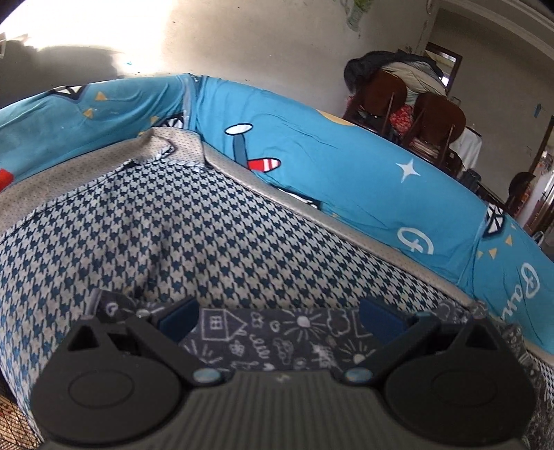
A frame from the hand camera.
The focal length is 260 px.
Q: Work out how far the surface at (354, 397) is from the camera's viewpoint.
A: roughly 2.0 inches
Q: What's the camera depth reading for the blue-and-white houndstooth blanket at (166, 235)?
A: roughly 13.2 inches
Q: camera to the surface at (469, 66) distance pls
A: roughly 97.9 inches
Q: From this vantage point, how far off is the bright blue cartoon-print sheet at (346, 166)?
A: roughly 18.3 inches
